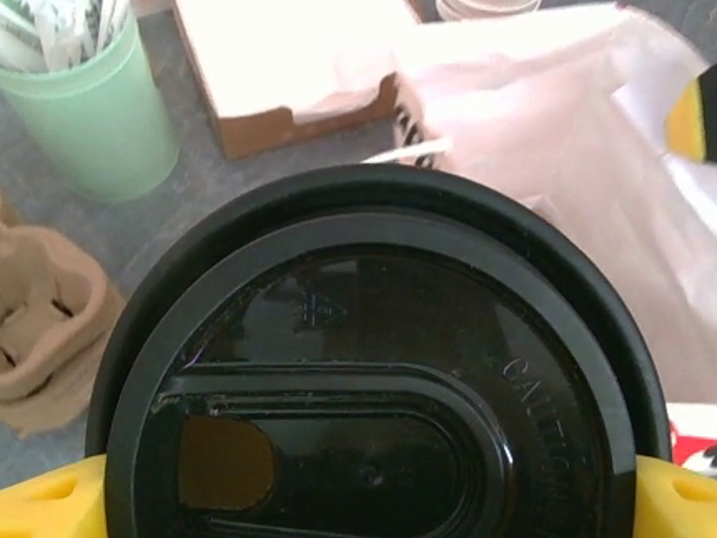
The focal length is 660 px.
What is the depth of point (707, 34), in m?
0.675
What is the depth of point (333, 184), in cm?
9.6
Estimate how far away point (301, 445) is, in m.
0.090
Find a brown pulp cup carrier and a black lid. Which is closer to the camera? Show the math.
Brown pulp cup carrier: pixel (0, 300), depth: about 43.0 cm
Black lid: pixel (370, 432), depth: about 9.0 cm
Comparison: 9.0 < 43.0
Closer: black lid
